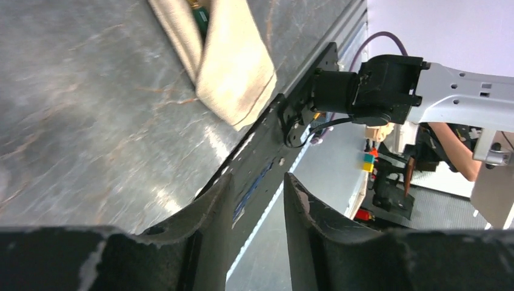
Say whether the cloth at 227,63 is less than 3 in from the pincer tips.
no

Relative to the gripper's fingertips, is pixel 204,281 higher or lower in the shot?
lower

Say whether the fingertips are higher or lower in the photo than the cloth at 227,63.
lower

